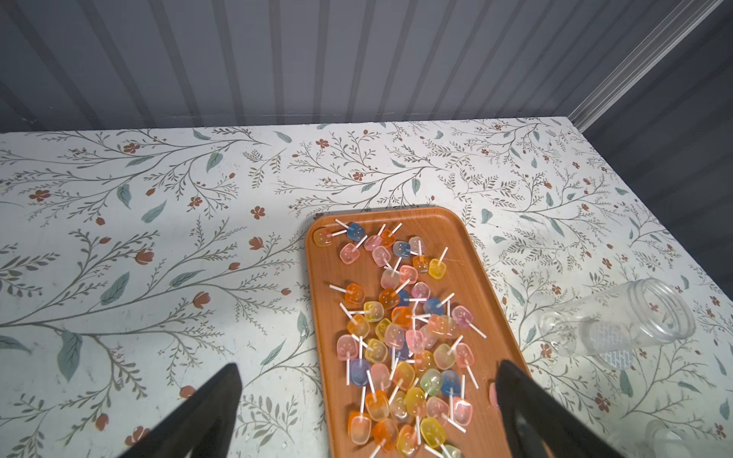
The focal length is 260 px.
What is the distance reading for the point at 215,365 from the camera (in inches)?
9.11

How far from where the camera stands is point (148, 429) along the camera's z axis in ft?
0.662

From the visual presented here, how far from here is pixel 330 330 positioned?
0.863ft

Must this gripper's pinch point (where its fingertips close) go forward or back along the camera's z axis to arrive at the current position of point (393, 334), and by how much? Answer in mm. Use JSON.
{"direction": "forward", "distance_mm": 167}

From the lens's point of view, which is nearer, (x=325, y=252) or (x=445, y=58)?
(x=325, y=252)

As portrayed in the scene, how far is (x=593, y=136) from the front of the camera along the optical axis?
0.616 metres

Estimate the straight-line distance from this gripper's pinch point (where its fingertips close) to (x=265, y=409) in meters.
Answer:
0.184

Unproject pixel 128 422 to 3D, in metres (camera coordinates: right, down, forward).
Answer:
(-0.187, 0.143, 0.202)

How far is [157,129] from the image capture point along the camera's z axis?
33.4 centimetres

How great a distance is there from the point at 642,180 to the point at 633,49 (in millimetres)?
247

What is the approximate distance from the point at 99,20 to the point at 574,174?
72.1 cm

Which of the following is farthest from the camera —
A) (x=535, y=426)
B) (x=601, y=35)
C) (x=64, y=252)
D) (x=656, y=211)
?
(x=656, y=211)

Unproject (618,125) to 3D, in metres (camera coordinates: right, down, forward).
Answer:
(0.565, -0.215, 0.575)

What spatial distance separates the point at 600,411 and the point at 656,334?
0.124 m

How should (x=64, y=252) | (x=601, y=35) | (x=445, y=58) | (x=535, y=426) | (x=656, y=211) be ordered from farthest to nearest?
(x=656, y=211)
(x=601, y=35)
(x=445, y=58)
(x=64, y=252)
(x=535, y=426)

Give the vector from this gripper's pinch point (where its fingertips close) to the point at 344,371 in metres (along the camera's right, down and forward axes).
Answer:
(-0.021, 0.079, 0.153)

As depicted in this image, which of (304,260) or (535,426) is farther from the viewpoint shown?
(304,260)

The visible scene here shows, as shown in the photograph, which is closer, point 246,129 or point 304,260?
point 304,260

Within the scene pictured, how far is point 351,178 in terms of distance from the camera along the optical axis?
0.370 m

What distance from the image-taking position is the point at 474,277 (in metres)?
0.336

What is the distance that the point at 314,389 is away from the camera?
239 millimetres

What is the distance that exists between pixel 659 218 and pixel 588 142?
19.8 centimetres

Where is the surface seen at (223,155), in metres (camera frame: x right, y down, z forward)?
(-0.188, -0.090, 0.339)

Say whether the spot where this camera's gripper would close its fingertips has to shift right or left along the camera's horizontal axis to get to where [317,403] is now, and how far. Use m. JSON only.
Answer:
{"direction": "left", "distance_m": 0.044}

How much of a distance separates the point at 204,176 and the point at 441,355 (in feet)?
1.117

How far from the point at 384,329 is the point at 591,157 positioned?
0.591m

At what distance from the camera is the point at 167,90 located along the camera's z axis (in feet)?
1.039
